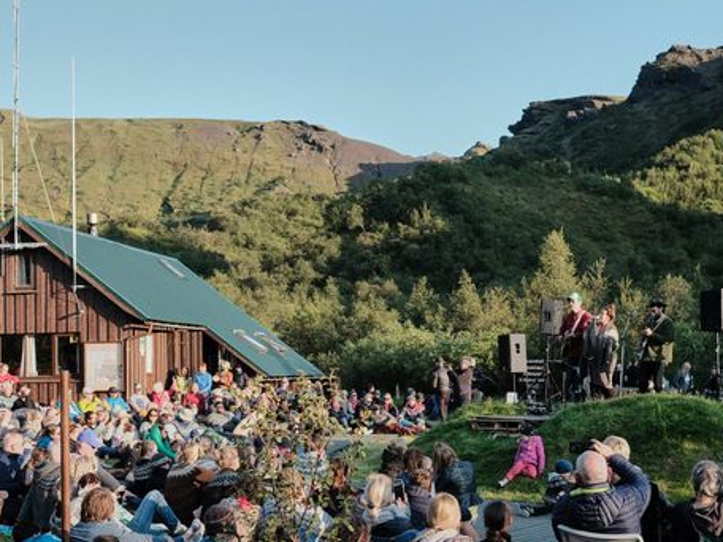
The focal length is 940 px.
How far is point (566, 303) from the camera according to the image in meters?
18.9

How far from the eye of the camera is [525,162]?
64.4m

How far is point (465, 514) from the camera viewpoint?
783cm

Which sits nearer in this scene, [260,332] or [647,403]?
[647,403]

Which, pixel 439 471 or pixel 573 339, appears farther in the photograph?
pixel 573 339

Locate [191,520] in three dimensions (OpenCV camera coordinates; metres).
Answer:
(-1.70, 2.49, 9.25)

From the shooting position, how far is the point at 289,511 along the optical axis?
430 centimetres

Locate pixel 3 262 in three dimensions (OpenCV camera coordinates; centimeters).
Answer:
(-949, -23, 2479)

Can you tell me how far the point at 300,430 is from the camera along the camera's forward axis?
15.1ft

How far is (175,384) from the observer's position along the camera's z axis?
72.9 feet

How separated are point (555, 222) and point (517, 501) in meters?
42.7

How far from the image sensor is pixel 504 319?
111 ft

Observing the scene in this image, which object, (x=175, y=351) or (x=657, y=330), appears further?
(x=175, y=351)

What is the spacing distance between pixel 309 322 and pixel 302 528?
107ft

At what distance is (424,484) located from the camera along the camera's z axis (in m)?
7.54

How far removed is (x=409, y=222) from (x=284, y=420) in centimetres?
4915

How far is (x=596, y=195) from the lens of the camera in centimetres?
5820

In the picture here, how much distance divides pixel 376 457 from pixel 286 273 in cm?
3320

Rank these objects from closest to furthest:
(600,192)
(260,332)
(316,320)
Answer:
(260,332)
(316,320)
(600,192)

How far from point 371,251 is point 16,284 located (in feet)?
92.6

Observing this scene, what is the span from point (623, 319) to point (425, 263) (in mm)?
20588

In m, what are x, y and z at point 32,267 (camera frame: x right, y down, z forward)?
(-8.70, -0.11, 24.73)

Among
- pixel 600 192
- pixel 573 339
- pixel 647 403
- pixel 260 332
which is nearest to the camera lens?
pixel 647 403
